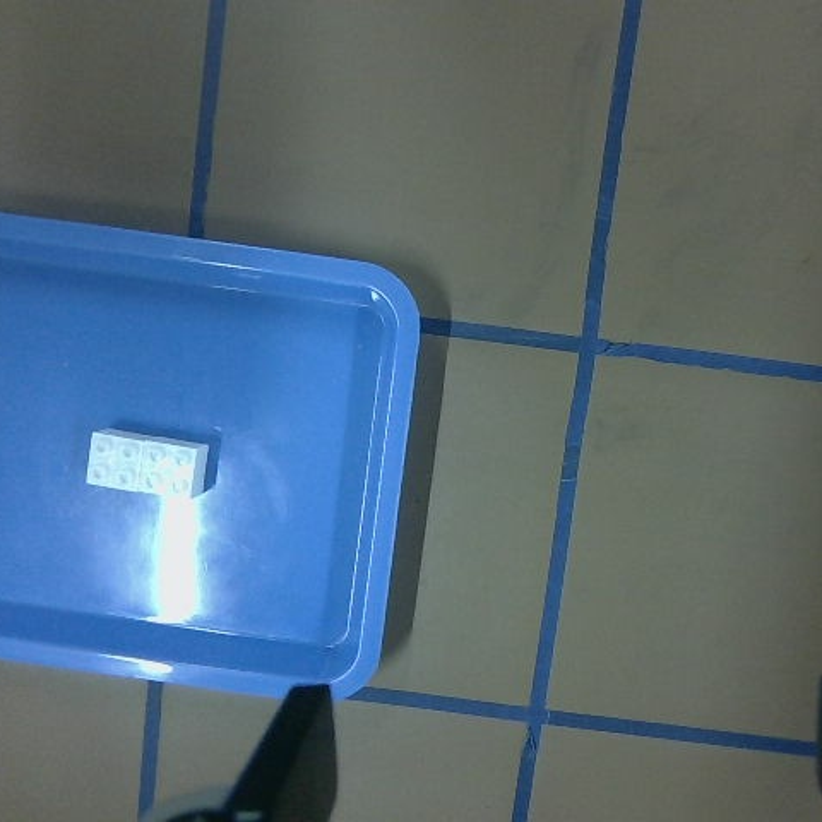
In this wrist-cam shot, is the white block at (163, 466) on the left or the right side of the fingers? left
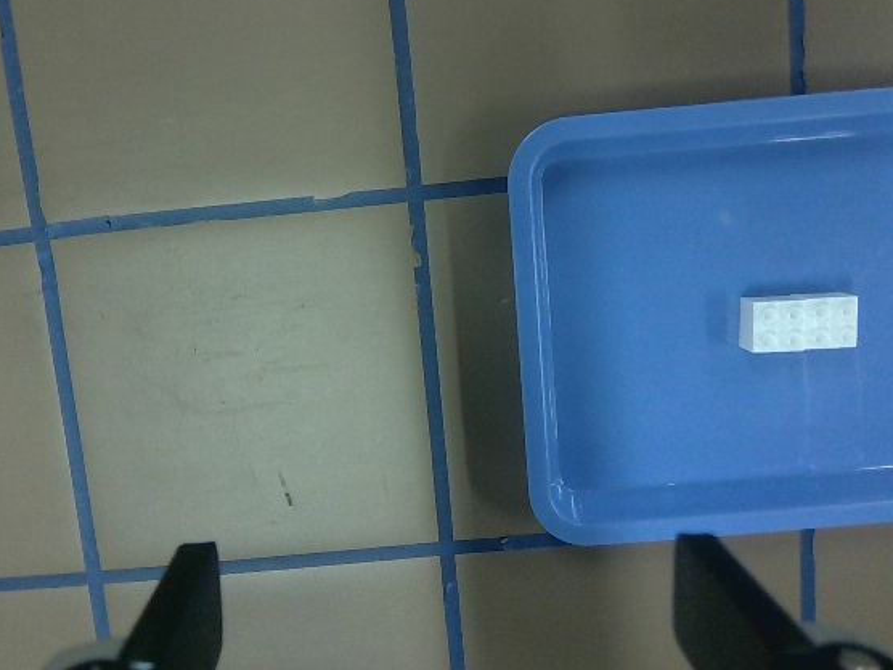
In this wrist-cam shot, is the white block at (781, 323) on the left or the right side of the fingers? right
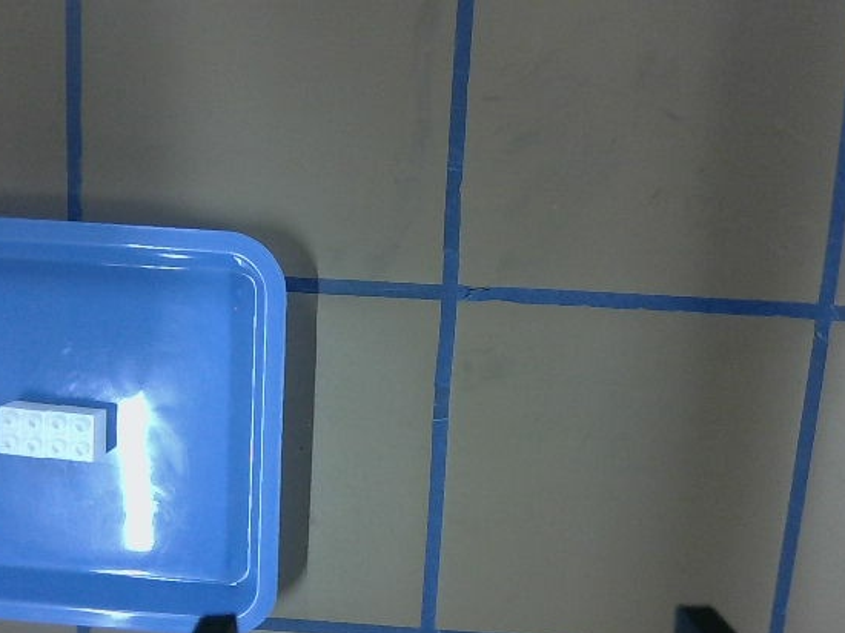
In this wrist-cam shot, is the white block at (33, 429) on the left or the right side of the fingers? left
